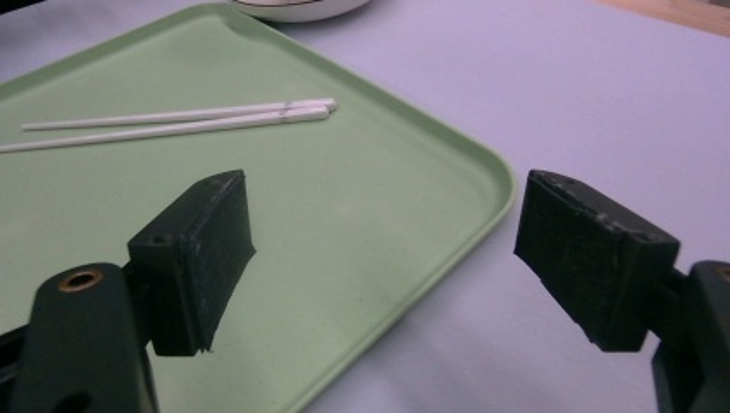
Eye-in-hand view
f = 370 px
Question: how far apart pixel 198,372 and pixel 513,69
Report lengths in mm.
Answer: 277 mm.

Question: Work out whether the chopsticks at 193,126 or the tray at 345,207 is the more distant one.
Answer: The chopsticks.

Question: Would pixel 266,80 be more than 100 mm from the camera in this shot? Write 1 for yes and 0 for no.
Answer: 1

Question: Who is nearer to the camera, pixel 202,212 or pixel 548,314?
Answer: Pixel 202,212.

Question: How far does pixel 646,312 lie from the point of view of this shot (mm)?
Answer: 78 mm.

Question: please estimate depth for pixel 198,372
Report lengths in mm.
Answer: 161 mm.

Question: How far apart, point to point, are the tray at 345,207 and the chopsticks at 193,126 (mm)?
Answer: 135 mm.

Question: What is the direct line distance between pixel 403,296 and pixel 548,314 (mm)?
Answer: 63 mm.

